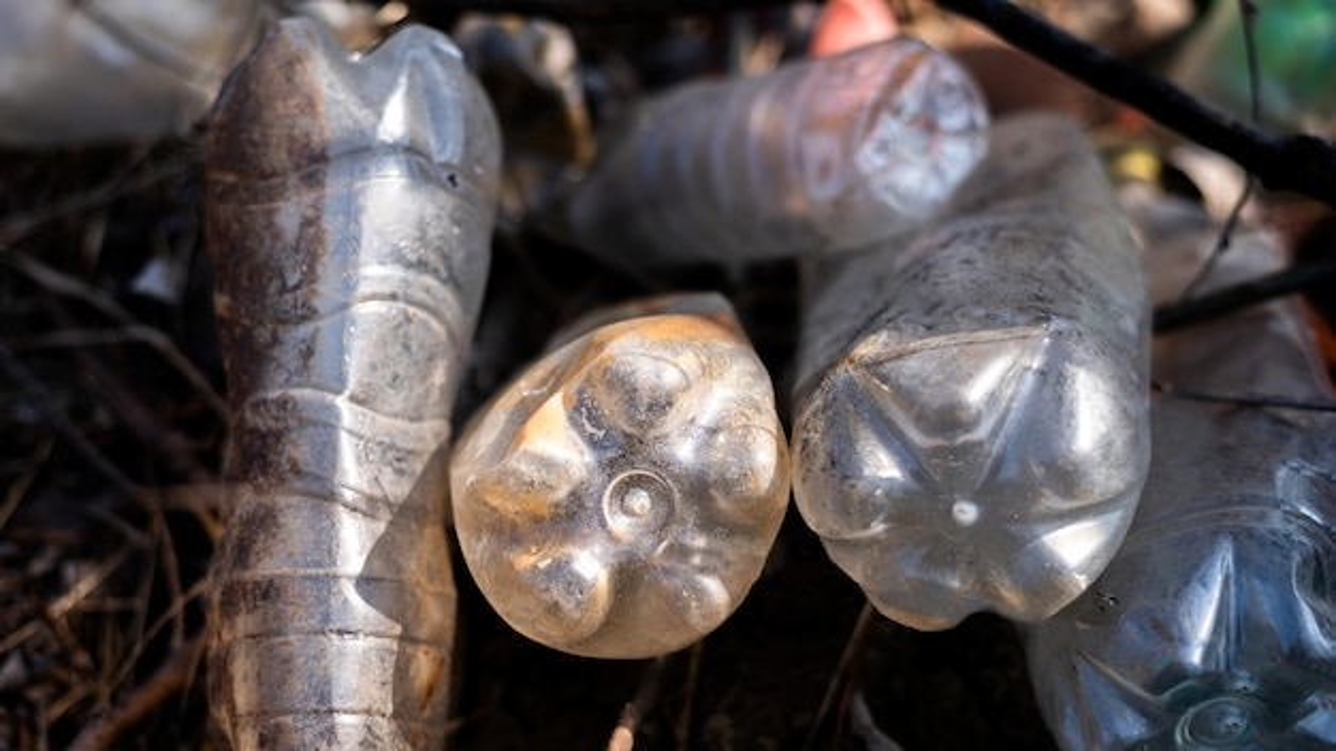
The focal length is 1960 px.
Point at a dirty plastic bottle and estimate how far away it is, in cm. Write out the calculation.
Pixel: (980, 393)
Opposite edges: (916, 628), (1057, 116)
Size in pixels = √((1057 − 916)² + (628 − 116)²) = 531 px
Real size ≈ 11.5 cm
Depth = focal length × real size ÷ size in pixels = 1960 × 11.5 ÷ 531 = 42.4 cm
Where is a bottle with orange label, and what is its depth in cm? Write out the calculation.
Pixel: (784, 161)
Opposite edges: (570, 212), (984, 109)
Size in pixels = √((984 − 570)² + (212 − 109)²) = 427 px
Real size ≈ 11.3 cm
Depth = focal length × real size ÷ size in pixels = 1960 × 11.3 ÷ 427 = 51.9 cm
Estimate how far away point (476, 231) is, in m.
0.48
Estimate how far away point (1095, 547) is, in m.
0.42
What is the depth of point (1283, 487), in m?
0.45
